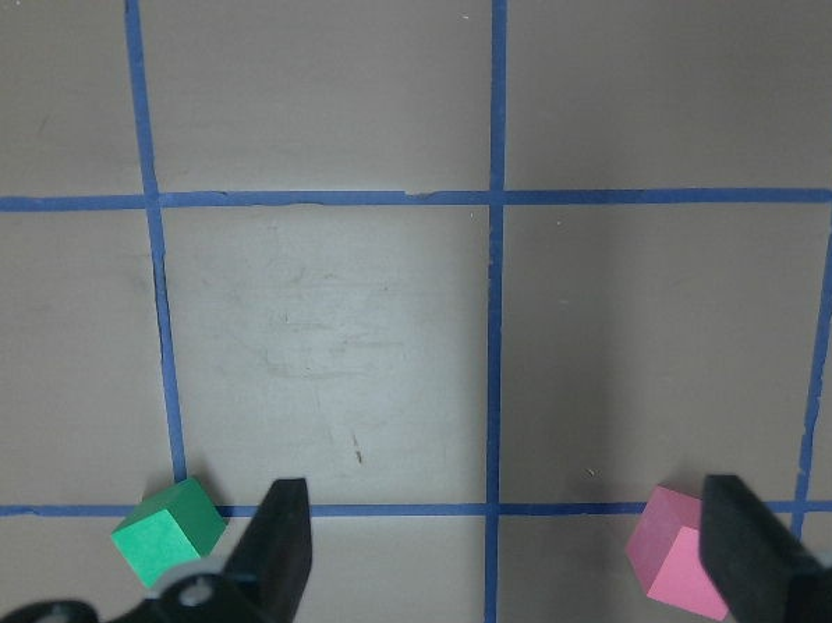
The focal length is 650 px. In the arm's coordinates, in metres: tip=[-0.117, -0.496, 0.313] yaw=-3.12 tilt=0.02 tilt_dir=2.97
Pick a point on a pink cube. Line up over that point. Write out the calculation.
Pink cube: at (664, 544)
Going straight down, the gripper lands at: (473, 295)
Gap right in the image ≈ 0.131 m
Gap up in the image ≈ -0.172 m
Image right, in the arm's axes = (cos(yaw), sin(yaw)) = (cos(-3.12), sin(-3.12)) = (-1.000, -0.022)
Image up, in the arm's axes = (-sin(yaw), cos(yaw)) = (0.022, -1.000)
Move = gap right * image right + gap up * image up = 0.131 * (-1.000, -0.022) + (-0.172) * (0.022, -1.000) = (-0.135, 0.169) m
New position = tip + move = (-0.117, -0.496) + (-0.135, 0.169) = (-0.252, -0.327) m
Length of the move = sqrt((-0.135)^2 + 0.169^2) = 0.216 m
Lined up before moving (within 0.02 m)? 0.216 >= 0.02, so no
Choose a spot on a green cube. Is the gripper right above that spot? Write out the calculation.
Green cube: at (174, 528)
Going straight down, the gripper lands at: (473, 295)
Gap right in the image ≈ -0.211 m
Gap up in the image ≈ -0.155 m
Image right, in the arm's axes = (cos(yaw), sin(yaw)) = (cos(-3.12), sin(-3.12)) = (-1.000, -0.022)
Image up, in the arm's axes = (-sin(yaw), cos(yaw)) = (0.022, -1.000)
Move = gap right * image right + gap up * image up = -0.211 * (-1.000, -0.022) + (-0.155) * (0.022, -1.000) = (0.208, 0.160) m
New position = tip + move = (-0.117, -0.496) + (0.208, 0.160) = (0.091, -0.336) m
Length of the move = sqrt(0.208^2 + 0.160^2) = 0.262 m
Lined up (within 0.02 m)? 0.262 >= 0.02, so no
